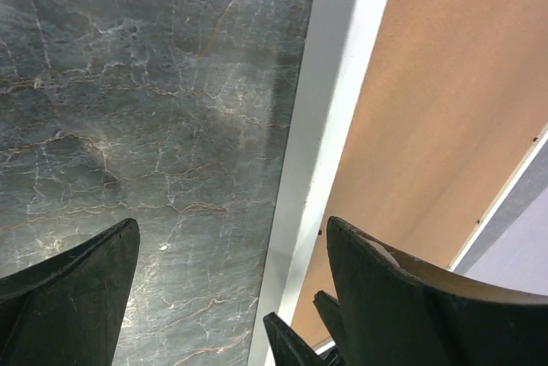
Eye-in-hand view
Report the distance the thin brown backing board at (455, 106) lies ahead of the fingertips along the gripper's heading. 4.4 inches
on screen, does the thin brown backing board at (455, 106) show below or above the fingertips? above
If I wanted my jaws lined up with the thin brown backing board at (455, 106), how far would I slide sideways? right 6.3 inches
